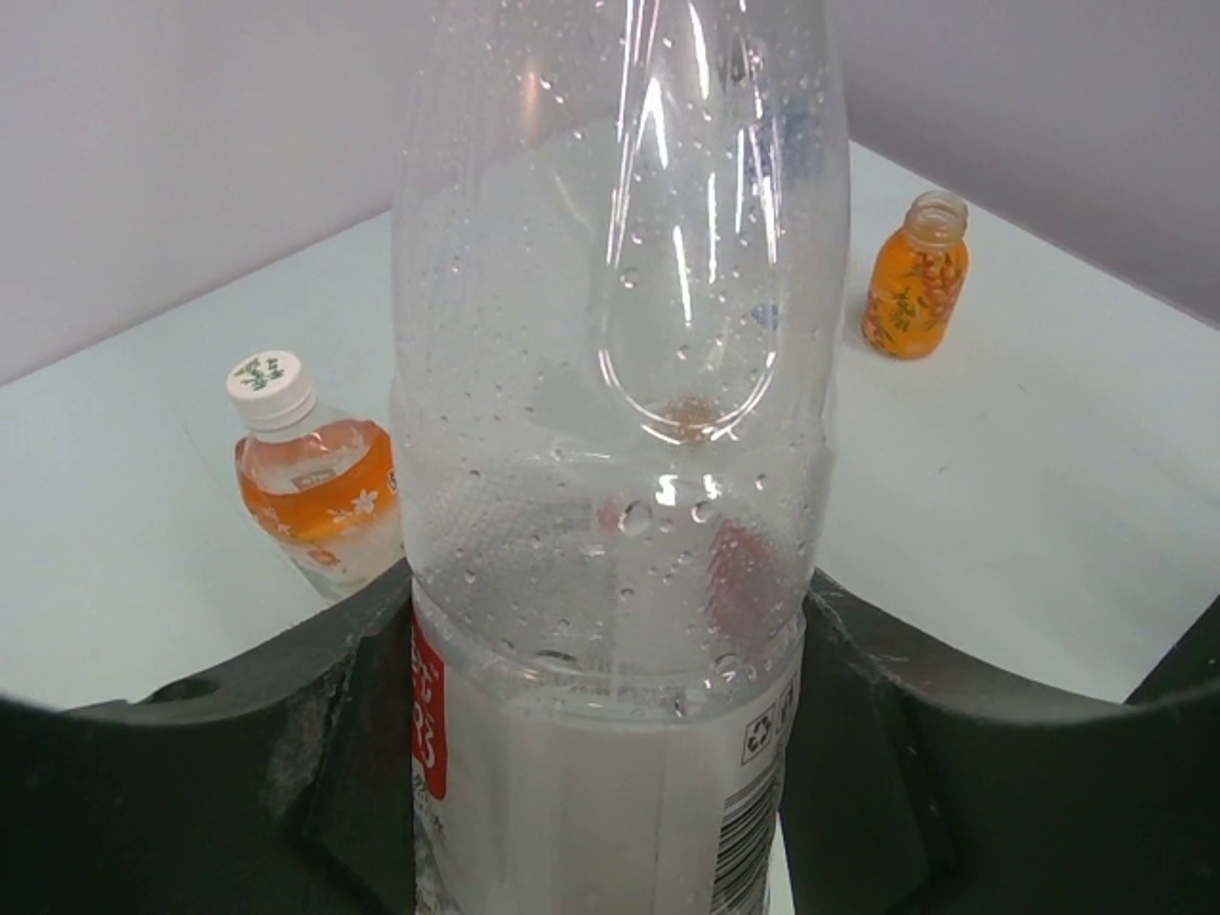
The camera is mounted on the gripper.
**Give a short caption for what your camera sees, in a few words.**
Gripper holding a bottle above a table

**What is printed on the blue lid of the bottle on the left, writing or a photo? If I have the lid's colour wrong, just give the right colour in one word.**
White

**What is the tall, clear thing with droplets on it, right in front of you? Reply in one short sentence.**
It is a clear plastic bottle.

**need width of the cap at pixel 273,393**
around 2.8 centimetres

